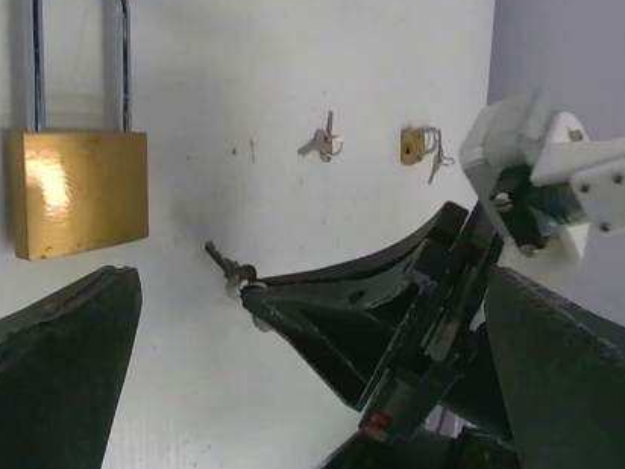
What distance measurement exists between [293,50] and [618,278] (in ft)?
1.835

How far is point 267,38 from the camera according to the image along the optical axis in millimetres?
328

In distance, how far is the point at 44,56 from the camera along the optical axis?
21.2 cm

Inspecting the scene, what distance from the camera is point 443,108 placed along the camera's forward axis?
0.595 meters

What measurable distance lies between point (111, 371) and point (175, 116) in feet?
0.545

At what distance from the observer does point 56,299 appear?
11.6 cm

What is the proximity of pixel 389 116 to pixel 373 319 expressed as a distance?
0.886ft

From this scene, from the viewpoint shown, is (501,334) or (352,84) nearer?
(501,334)

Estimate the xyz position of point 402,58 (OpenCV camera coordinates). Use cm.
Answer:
(7.6, -14.8, 49.3)

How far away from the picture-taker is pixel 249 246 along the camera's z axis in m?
0.340

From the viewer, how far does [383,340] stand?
0.260m

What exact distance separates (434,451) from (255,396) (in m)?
0.227

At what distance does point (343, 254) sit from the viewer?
443mm

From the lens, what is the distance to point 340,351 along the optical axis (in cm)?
27.9

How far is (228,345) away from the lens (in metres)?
0.335

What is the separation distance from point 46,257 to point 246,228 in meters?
0.138

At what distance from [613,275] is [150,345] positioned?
62.8cm

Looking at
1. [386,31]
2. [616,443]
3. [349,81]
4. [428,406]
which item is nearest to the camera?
[616,443]

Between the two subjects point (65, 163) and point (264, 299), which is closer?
point (65, 163)

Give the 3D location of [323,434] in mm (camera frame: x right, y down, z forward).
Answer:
(8, 150, 453)

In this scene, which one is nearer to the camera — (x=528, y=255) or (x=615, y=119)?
(x=528, y=255)

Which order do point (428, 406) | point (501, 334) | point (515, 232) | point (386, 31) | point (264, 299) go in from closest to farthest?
1. point (501, 334)
2. point (515, 232)
3. point (428, 406)
4. point (264, 299)
5. point (386, 31)

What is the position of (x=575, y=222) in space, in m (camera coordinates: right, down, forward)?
(0.079, -0.004, 0.178)
